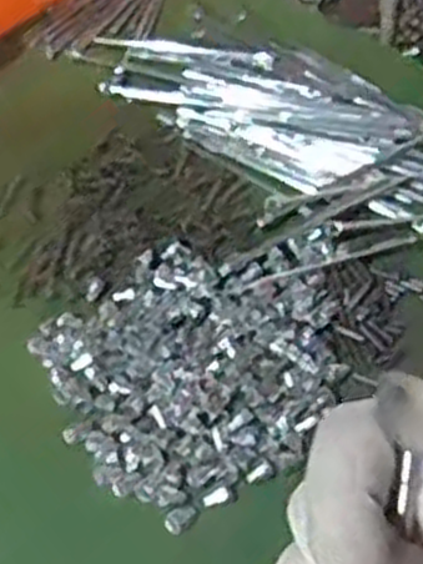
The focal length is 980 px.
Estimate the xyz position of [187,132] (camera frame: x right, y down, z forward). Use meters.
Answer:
(-0.011, -0.068, 0.443)

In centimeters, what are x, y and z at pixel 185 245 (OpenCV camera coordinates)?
(-1.1, -1.6, 40.8)

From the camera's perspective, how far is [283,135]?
0.436 meters

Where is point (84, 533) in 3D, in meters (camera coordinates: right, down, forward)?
(-0.050, 0.099, 0.400)

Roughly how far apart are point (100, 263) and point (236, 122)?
0.093 meters

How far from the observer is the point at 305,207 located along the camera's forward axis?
16.33 inches

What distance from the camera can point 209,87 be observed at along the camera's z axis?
17.98 inches

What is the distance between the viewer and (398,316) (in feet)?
1.270

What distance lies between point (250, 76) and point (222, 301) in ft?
0.416

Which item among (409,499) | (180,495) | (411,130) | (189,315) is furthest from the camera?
(411,130)

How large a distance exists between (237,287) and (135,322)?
0.140 ft

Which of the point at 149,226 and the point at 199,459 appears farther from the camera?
the point at 149,226

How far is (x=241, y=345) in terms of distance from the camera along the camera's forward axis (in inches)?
14.90

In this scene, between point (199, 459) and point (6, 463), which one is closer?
point (199, 459)

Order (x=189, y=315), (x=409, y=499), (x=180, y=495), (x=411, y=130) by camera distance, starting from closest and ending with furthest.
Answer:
(x=409, y=499), (x=180, y=495), (x=189, y=315), (x=411, y=130)

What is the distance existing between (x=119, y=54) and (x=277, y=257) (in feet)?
0.480

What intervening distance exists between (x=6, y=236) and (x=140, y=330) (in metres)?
0.075

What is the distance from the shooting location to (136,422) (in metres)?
0.366

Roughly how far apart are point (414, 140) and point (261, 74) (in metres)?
0.083

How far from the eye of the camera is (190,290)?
0.394 m

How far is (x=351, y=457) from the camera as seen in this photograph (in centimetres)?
25.5

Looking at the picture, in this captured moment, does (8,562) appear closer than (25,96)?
Yes

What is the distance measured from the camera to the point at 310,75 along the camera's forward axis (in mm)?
455
